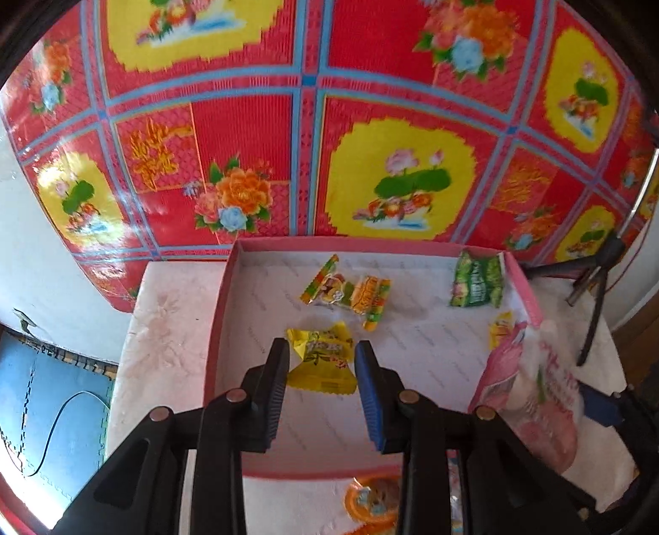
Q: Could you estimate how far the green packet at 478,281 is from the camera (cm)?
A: approx. 20.8 cm
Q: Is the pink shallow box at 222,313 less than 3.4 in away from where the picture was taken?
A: no
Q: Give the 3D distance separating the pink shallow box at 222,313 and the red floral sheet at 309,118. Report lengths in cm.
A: approx. 14.1 cm
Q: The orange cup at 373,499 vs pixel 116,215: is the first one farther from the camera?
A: no
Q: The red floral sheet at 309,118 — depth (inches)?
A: approx. 5.5 in
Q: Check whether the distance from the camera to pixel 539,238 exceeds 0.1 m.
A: yes
